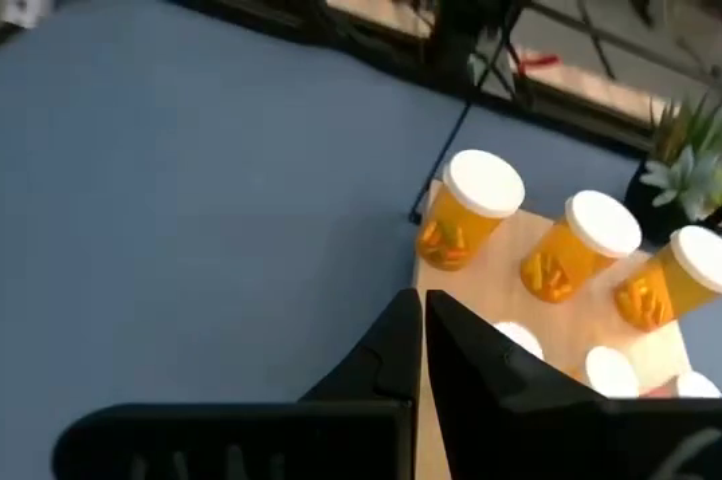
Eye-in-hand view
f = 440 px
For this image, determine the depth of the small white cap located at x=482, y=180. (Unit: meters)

Somewhere near 0.235 m.

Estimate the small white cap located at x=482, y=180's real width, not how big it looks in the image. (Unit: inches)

About 1.7 in across.

